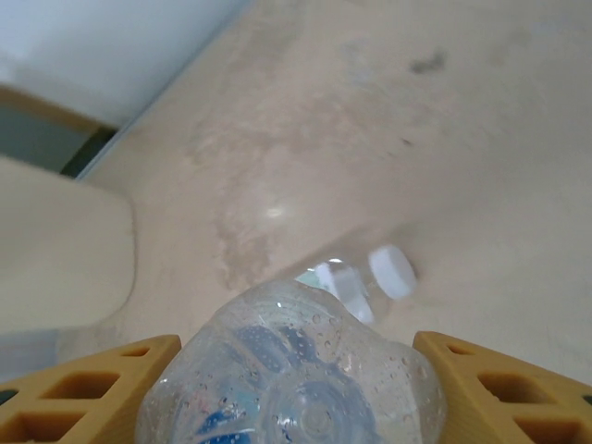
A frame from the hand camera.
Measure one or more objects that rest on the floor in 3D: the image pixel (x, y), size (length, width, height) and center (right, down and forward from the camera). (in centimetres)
1. small bottle white cap: [393, 273]; [3.8, 2.1, 4.3]; [8.1, 4.0, 28.3] cm

